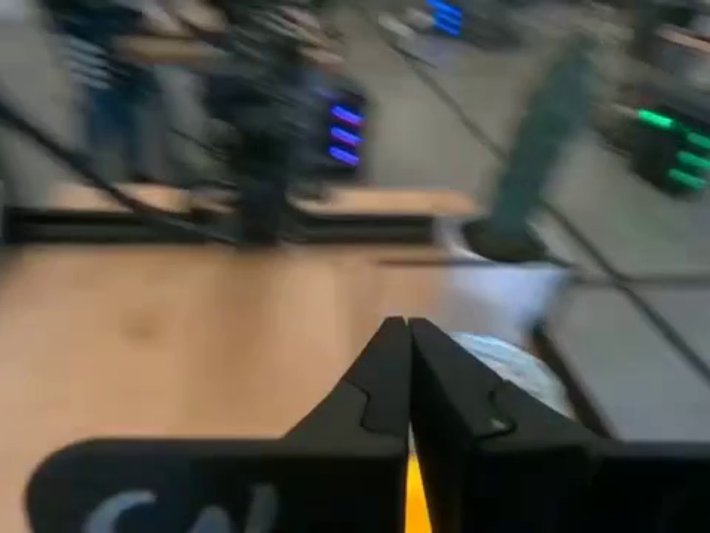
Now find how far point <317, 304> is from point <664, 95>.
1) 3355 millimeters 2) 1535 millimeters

1

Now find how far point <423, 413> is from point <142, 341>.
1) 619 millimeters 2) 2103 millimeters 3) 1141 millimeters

1

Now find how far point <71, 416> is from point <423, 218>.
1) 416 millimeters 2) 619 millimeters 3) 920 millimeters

2

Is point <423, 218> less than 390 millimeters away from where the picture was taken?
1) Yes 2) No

2

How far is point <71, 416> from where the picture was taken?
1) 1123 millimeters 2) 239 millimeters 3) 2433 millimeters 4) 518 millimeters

4

